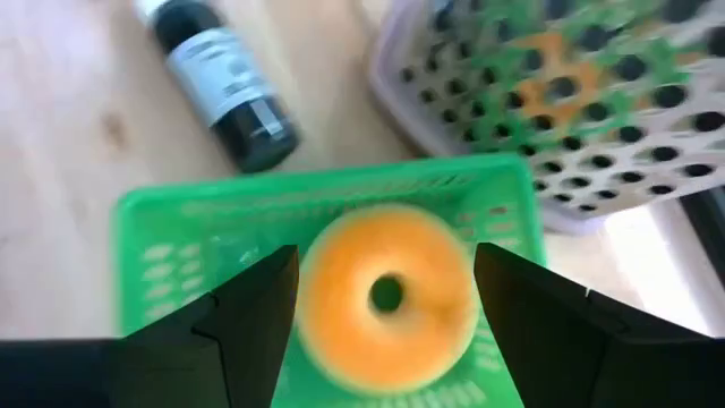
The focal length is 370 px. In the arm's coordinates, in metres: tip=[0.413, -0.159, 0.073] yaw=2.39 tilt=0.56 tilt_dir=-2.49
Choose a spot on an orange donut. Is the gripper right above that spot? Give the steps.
Orange donut: pixel (385, 297)
Going straight down, the gripper lands at: (375, 266)
Gap right in the image: about 0.005 m
Gap up in the image: about -0.013 m
Image right, in the arm's axes = (cos(yaw), sin(yaw)) = (cos(2.39), sin(2.39)) = (-0.731, 0.683)
Image up, in the arm's axes = (-sin(yaw), cos(yaw)) = (-0.683, -0.731)
Move = gap right * image right + gap up * image up = 0.005 * (-0.731, 0.683) + (-0.013) * (-0.683, -0.731) = (0.005, 0.013) m
Target = tip + move = (0.413, -0.159) + (0.005, 0.013) = (0.418, -0.146) m
Distance to move = sqrt(0.005^2 + 0.013^2) = 0.014 m
Lined up (within 0.02 m)? 0.014 < 0.02, so yes
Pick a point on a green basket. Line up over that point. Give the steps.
Green basket: pixel (261, 229)
Going straight down, the gripper lands at: (375, 266)
Gap right in the image: about -0.053 m
Gap up in the image: about 0.017 m
Image right, in the arm's axes = (cos(yaw), sin(yaw)) = (cos(2.39), sin(2.39)) = (-0.731, 0.683)
Image up, in the arm's axes = (-sin(yaw), cos(yaw)) = (-0.683, -0.731)
Move = gap right * image right + gap up * image up = -0.053 * (-0.731, 0.683) + 0.017 * (-0.683, -0.731) = (0.027, -0.049) m
Target = tip + move = (0.413, -0.159) + (0.027, -0.049) = (0.440, -0.208) m
Distance to move = sqrt(0.027^2 + (-0.049)^2) = 0.056 m
Lined up to begin with (within 0.02 m)? 0.056 >= 0.02, so no
